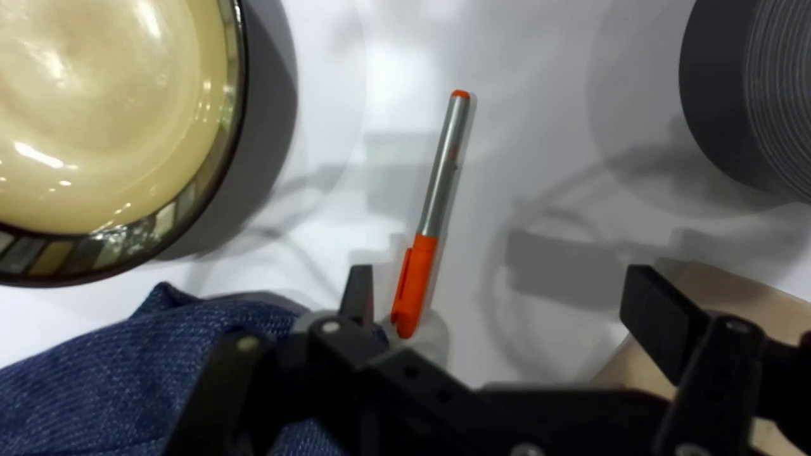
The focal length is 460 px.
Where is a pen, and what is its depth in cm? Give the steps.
Position in the image: (441, 183)
Edge pixels: (400, 337), (460, 90)
Apparent size = sqrt((460 - 400)**2 + (337 - 90)**2) = 254 px
True size ~ 14.0 cm
Distance from the camera = focal length * true size / apparent size = 460 * 14.0 / 254 = 25.4 cm
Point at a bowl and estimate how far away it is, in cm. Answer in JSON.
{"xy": [102, 120], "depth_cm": 22.9}
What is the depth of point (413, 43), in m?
0.231
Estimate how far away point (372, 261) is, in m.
0.266
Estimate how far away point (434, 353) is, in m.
0.286
